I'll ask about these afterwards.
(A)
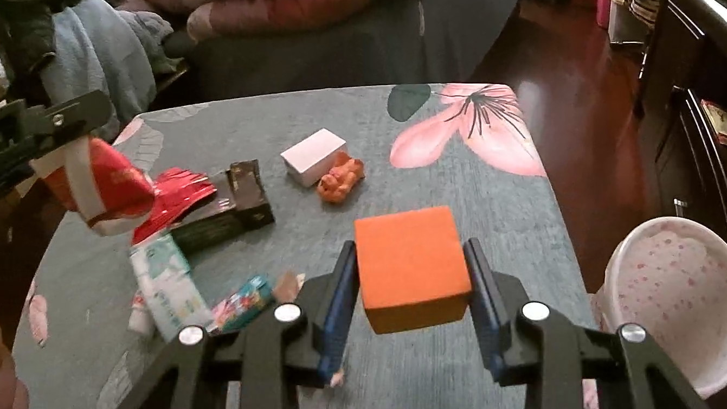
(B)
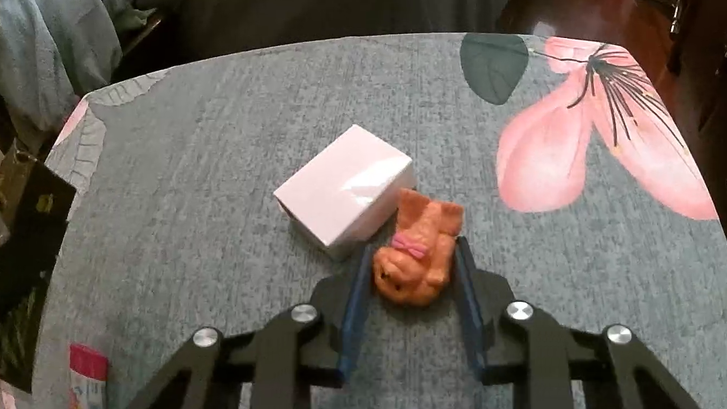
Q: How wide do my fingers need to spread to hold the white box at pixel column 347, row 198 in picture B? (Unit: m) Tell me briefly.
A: I'd put it at 0.050 m.
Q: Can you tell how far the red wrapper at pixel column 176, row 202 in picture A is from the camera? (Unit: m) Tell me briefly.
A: 0.213 m.
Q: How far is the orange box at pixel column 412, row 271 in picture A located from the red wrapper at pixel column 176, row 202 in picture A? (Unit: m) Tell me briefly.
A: Best guess: 0.218 m.
